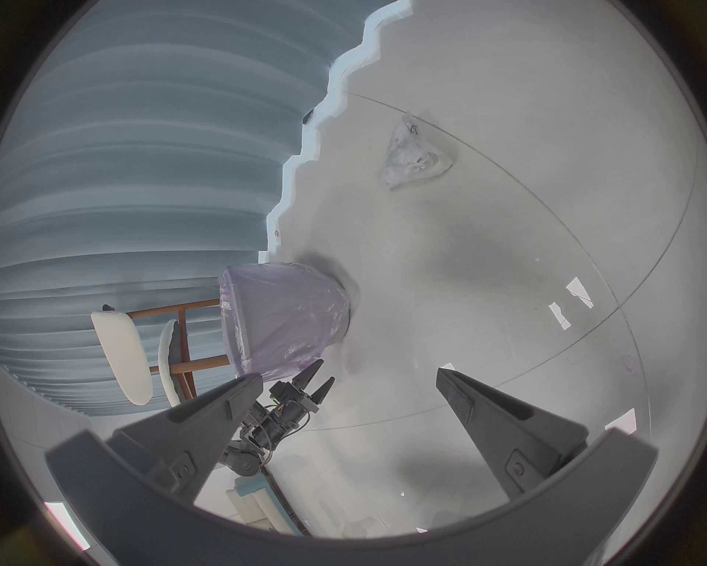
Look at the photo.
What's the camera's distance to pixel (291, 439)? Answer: 852 millimeters.
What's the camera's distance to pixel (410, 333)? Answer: 304 millimeters.
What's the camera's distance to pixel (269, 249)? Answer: 749 millimeters.
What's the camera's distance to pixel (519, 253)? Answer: 179 millimeters.
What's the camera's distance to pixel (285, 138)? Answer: 450 millimeters.
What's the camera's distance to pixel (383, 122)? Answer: 313 millimeters.
